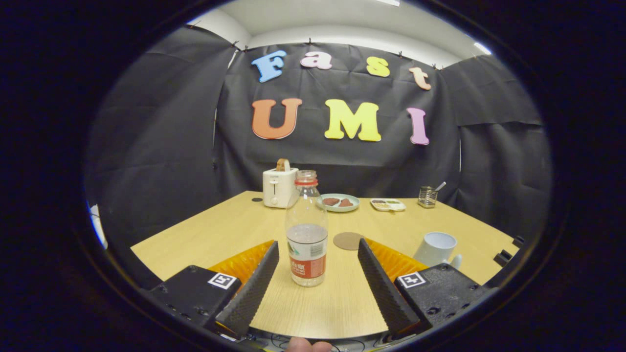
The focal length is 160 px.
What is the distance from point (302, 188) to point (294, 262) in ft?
0.413

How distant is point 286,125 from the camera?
2.815ft

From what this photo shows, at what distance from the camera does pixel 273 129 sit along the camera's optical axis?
0.855m

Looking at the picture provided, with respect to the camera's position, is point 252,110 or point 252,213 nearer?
point 252,213

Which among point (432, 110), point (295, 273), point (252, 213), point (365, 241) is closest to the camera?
point (365, 241)

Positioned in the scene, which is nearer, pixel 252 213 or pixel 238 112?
pixel 252 213

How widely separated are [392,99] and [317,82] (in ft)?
1.712

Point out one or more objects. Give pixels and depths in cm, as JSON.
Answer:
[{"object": "toaster", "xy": [279, 187], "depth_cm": 60.4}, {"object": "table", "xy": [206, 234], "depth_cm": 32.9}, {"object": "plate", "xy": [340, 202], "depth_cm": 72.7}, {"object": "round coaster", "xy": [347, 240], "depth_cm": 38.3}, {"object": "white cup", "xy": [436, 248], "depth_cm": 16.0}]

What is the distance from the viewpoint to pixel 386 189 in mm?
893

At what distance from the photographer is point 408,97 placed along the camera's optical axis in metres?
0.820

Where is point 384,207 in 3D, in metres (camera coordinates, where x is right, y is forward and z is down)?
(0.293, 0.635, 0.144)

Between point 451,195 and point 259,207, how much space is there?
4.156ft

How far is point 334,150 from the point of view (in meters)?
0.874

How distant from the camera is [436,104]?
789 mm

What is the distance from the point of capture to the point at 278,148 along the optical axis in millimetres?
864

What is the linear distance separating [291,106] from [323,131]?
0.878 feet

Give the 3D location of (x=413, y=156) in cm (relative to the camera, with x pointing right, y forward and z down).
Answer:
(60.8, 85.7, -15.8)

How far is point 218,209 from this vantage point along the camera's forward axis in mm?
543
